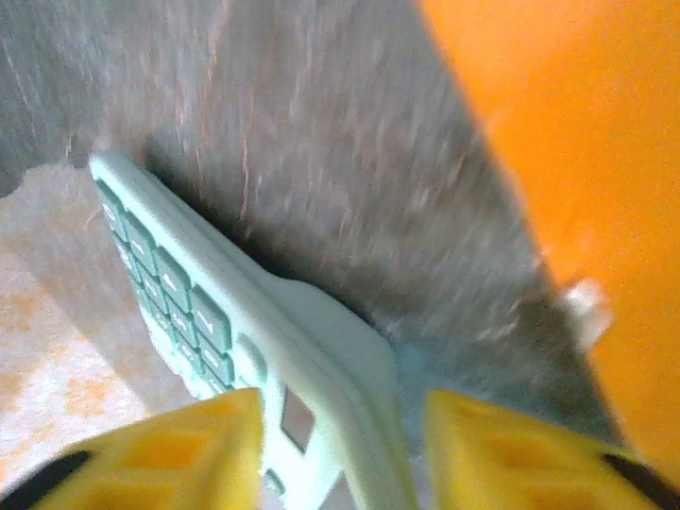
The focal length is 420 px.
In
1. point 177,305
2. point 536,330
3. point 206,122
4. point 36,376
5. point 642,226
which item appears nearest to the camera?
point 642,226

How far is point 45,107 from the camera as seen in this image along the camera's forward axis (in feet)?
0.520

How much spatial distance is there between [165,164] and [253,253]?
0.039 metres

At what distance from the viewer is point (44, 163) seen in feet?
0.651

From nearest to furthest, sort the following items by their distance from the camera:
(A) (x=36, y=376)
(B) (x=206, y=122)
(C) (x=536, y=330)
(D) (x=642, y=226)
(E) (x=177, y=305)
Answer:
(D) (x=642, y=226), (C) (x=536, y=330), (B) (x=206, y=122), (E) (x=177, y=305), (A) (x=36, y=376)

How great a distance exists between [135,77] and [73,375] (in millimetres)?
558

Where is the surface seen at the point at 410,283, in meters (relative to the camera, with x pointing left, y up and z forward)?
(-0.014, -0.007, 0.089)

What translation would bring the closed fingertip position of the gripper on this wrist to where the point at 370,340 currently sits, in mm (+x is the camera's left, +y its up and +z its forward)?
(-6, 13, 8)

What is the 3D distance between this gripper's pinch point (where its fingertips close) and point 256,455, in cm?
2.1

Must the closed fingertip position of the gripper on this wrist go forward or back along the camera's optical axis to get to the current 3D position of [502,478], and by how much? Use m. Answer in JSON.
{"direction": "back", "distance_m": 0.035}

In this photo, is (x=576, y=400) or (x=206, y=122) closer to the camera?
(x=576, y=400)

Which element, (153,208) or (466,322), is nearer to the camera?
(466,322)

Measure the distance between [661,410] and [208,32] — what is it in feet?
0.352

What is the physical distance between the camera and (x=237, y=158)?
0.102 meters

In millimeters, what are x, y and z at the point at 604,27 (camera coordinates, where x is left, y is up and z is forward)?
(-28, 24, 45)

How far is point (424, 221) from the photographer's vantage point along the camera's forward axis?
78mm

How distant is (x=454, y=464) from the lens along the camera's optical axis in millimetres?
70

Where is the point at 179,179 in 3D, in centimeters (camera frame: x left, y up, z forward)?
(5.0, 2.2, 12.6)

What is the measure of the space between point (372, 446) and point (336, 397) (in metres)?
0.012

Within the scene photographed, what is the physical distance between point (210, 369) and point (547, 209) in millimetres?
110

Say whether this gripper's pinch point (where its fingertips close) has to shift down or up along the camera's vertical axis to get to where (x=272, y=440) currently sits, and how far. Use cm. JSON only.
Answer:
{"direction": "down", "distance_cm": 2.1}

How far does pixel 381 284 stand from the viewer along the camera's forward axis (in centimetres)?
9.6

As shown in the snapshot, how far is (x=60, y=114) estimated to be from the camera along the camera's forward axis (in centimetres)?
15.4

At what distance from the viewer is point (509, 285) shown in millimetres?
74

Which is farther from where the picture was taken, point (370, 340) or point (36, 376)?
point (36, 376)

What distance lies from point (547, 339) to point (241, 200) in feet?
0.261

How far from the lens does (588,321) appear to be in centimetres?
6.8
